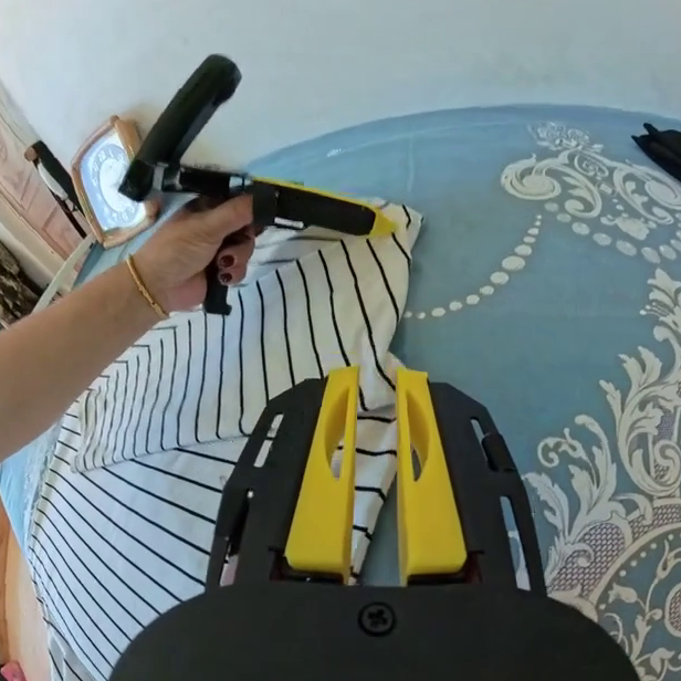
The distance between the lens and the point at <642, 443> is 12.9 centimeters.
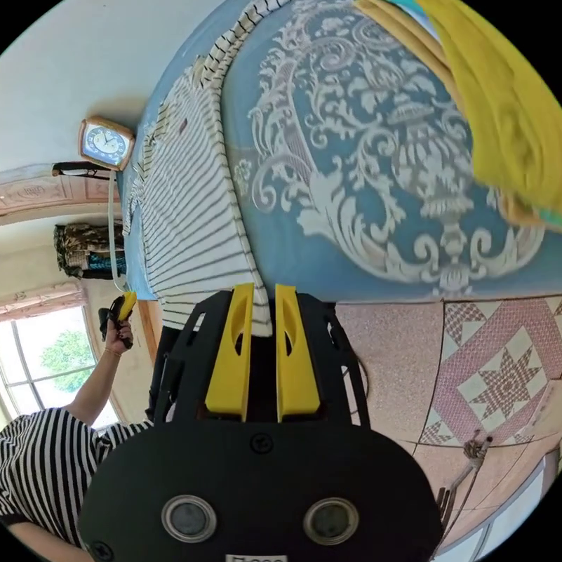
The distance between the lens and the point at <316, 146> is 19.8 centimeters.
